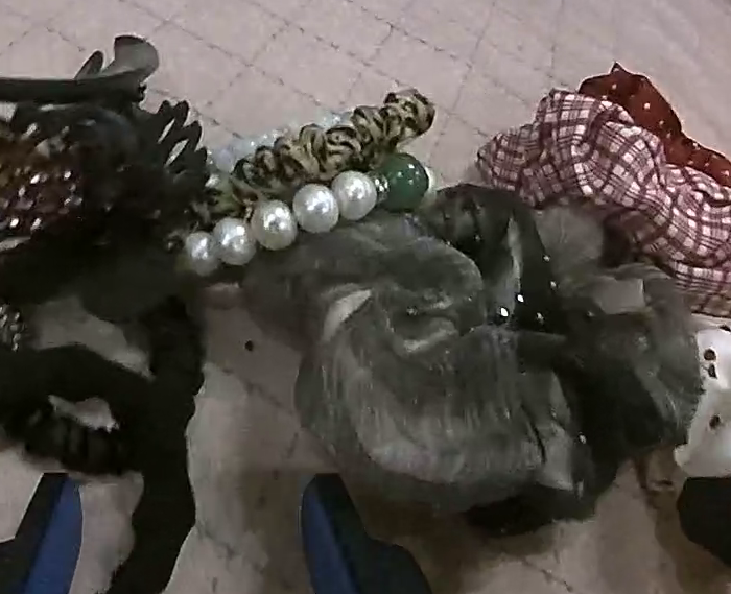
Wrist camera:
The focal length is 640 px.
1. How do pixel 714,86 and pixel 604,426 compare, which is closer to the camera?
pixel 604,426
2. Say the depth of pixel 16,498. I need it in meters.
about 0.106 meters
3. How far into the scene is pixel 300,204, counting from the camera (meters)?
about 0.121 meters
